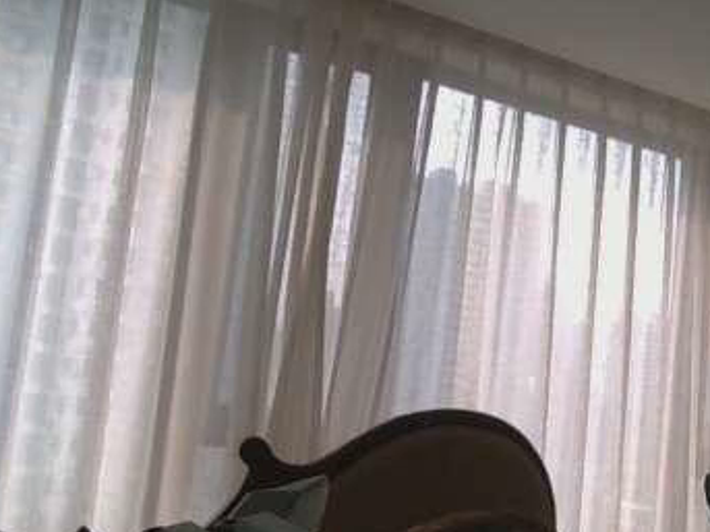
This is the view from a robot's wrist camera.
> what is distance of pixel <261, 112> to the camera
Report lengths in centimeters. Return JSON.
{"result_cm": 257.9}
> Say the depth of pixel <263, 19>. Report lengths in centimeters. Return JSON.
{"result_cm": 261.7}
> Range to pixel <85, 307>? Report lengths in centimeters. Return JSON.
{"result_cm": 235.0}
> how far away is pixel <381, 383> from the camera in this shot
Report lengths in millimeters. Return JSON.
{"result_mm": 2636}
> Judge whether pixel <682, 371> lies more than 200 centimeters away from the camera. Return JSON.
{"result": true}
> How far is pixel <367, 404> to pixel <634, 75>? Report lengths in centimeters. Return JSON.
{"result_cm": 146.0}
